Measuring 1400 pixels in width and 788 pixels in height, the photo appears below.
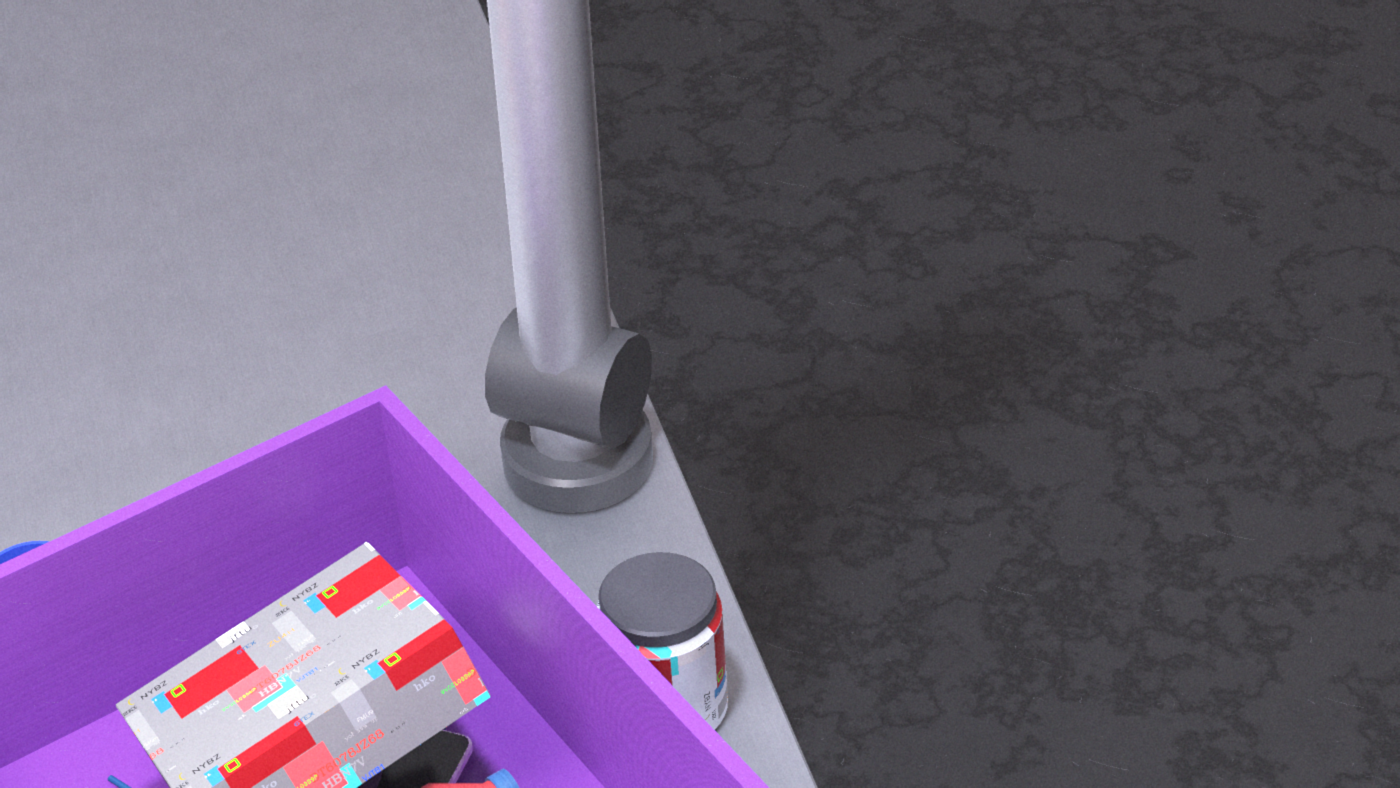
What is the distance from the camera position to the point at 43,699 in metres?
1.895

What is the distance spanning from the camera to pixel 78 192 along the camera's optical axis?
2.428m

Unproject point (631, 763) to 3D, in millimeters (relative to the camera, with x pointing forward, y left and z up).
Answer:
(1798, 46, -248)

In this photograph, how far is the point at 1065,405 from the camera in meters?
3.391

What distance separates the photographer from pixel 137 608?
6.237 ft

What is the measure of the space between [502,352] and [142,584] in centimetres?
32.6

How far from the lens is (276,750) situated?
5.513 ft

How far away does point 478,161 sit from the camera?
95.82 inches

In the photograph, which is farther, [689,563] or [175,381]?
[175,381]

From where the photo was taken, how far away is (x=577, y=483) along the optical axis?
2057 mm

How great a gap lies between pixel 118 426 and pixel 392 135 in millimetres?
435

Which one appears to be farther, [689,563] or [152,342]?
[152,342]

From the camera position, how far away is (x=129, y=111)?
2521 mm

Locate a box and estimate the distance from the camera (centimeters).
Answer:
[310, 687], 171.8 centimeters

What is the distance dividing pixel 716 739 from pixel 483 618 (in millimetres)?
317

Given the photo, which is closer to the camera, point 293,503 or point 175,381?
point 293,503

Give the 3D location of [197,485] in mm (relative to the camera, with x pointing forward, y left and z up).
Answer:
(1873, 351, -64)

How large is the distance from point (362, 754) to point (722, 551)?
1.534 metres
